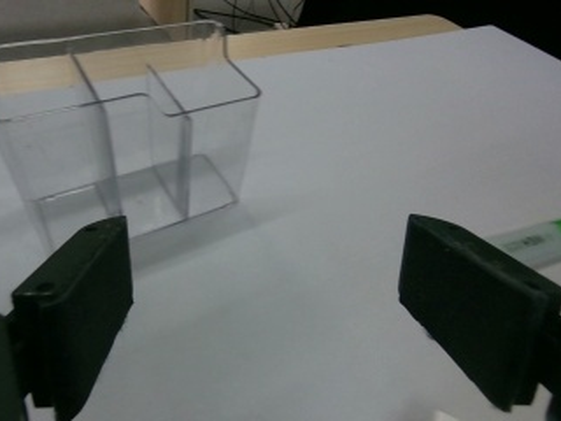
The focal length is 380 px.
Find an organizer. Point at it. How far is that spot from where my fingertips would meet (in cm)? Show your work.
Where the fingertips would meet: at (268, 236), depth ≈ 11.4 cm
Organizer: at (120, 109), depth ≈ 17.9 cm
Forward = object depth - fingertip depth = 17.9 - 11.4 = 6.5 cm
Right of the fingertips ≈ -6.5 cm
Down from the fingertips ≈ -5.5 cm
Total distance = sqrt(forward^2 + right^2 + down^2) = sqrt(6.5^2 + (-6.5)^2 + (-5.5)^2) = 10.7 cm
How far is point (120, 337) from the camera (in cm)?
19.4
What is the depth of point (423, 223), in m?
0.089
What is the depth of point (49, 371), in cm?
6.4
